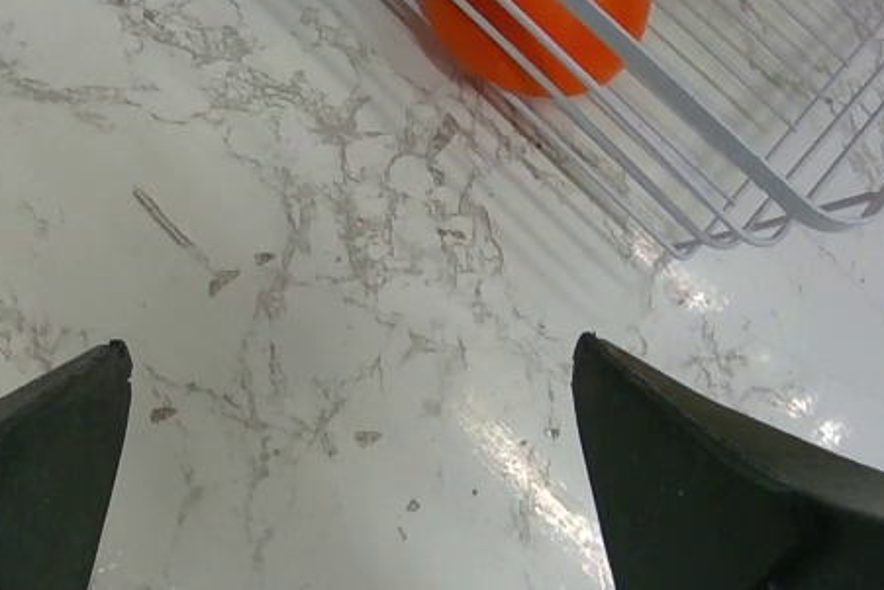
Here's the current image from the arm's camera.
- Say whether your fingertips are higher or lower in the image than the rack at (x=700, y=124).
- lower
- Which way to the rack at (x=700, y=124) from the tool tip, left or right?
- right
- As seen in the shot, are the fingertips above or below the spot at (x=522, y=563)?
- above
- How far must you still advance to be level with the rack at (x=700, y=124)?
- 0.127 metres
